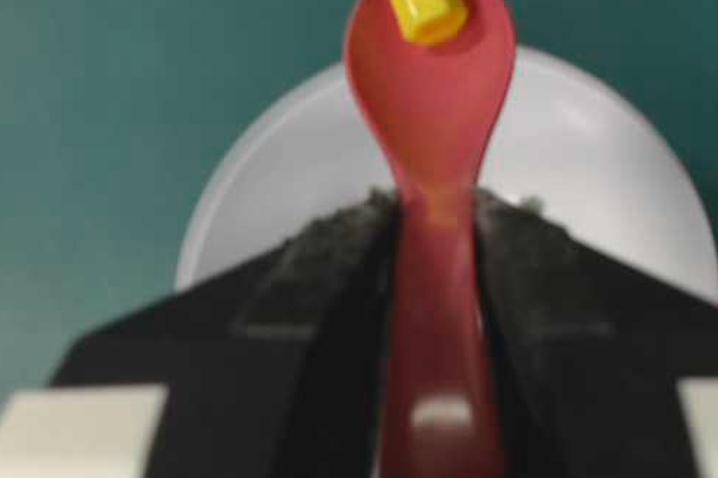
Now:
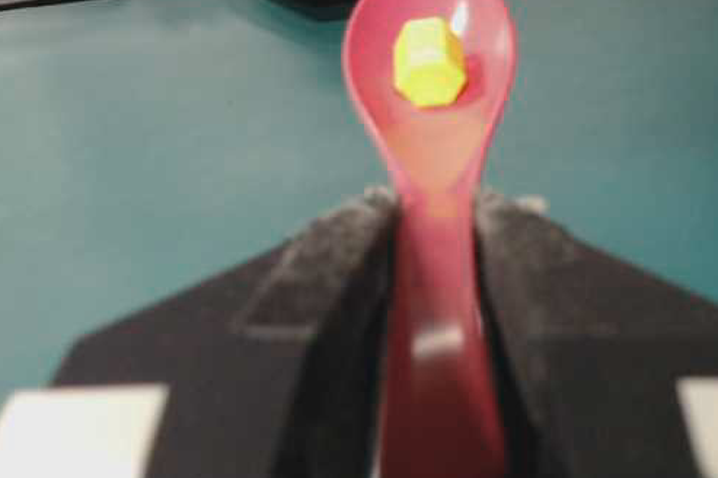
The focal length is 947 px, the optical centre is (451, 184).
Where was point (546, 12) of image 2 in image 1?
out of view
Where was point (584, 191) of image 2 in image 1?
out of view
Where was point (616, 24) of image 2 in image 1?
out of view
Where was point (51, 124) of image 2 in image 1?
out of view
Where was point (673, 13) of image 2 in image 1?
out of view
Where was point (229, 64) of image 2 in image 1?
out of view
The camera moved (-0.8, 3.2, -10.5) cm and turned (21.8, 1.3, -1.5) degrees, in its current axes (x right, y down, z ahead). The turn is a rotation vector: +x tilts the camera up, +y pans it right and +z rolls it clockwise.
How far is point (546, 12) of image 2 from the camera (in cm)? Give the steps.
Same point in image 1: out of view, so can't triangulate
Depth ≈ 63.5 cm
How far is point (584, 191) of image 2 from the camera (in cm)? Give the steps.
Same point in image 1: out of view, so can't triangulate
Depth ≈ 51.3 cm
